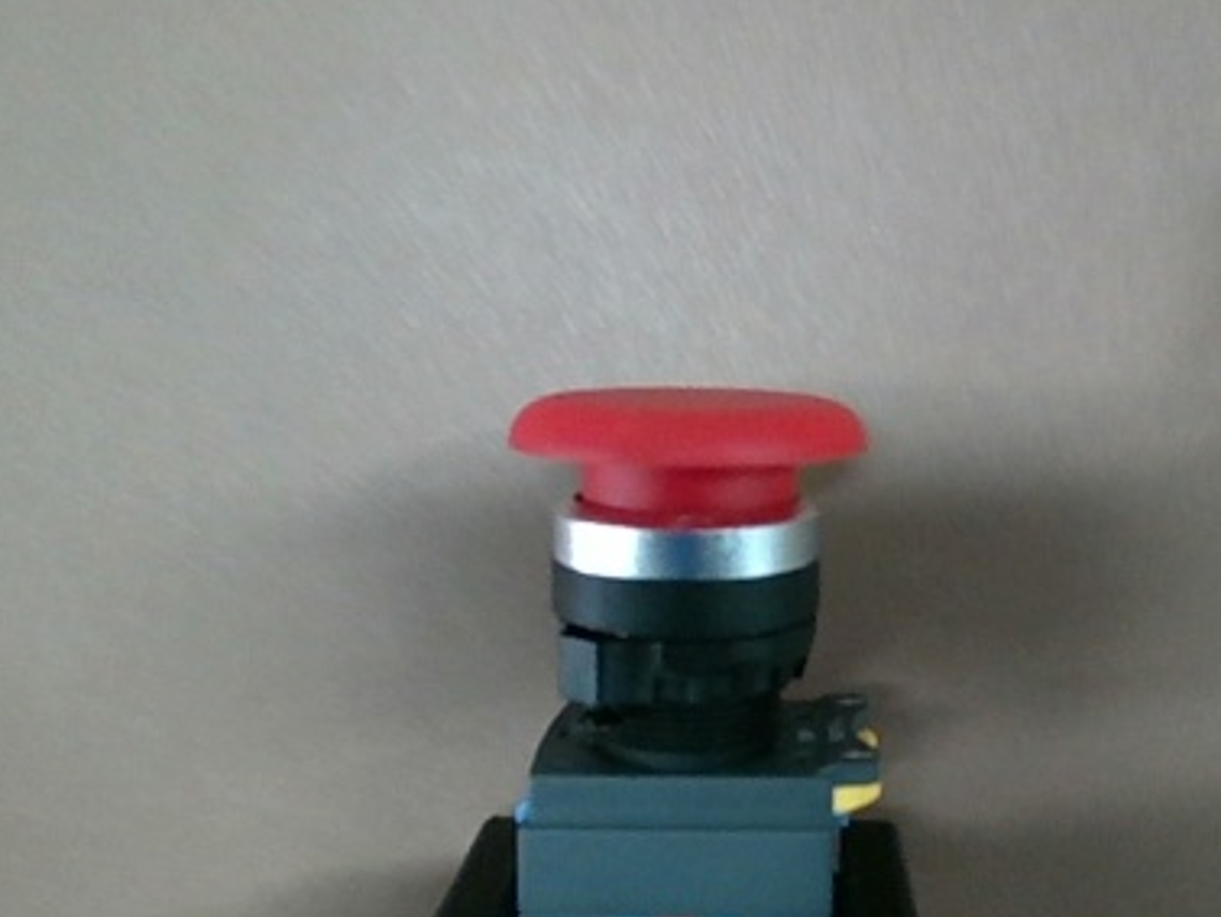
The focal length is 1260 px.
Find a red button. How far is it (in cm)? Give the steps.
Pixel: (688, 442)
Opposite edges: (558, 456), (843, 456)
Size in the image = 843 - 558 = 285 px
True size ≈ 3.3 cm
Distance = focal length · true size / size in the image = 1260 · 3.3 / 285 = 14.6 cm
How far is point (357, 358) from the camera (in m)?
0.16
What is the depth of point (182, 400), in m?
0.16
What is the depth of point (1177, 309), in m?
0.16
